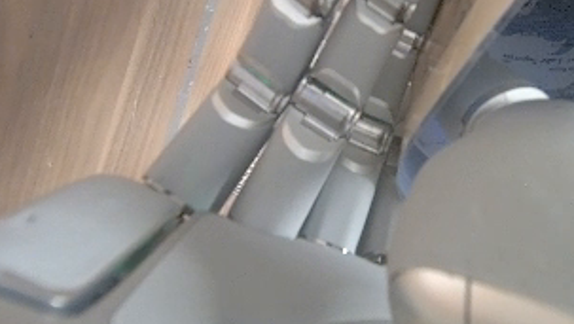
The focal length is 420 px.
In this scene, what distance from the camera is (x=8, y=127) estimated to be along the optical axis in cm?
22.6

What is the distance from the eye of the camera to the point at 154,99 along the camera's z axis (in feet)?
1.125

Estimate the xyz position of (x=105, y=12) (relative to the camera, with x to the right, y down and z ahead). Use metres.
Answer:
(-0.095, -0.076, 0.252)

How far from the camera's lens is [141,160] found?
36.1cm

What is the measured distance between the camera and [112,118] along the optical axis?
0.300 metres

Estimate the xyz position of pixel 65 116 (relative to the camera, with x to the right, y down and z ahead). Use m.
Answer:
(-0.116, -0.024, 0.258)

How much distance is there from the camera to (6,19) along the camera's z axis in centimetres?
20.0

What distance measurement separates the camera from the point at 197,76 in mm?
398

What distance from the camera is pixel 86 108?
0.891ft

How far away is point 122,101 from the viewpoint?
304mm

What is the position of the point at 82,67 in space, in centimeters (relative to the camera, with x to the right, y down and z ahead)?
(-10.6, -4.8, 25.3)

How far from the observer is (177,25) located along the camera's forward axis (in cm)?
32.7
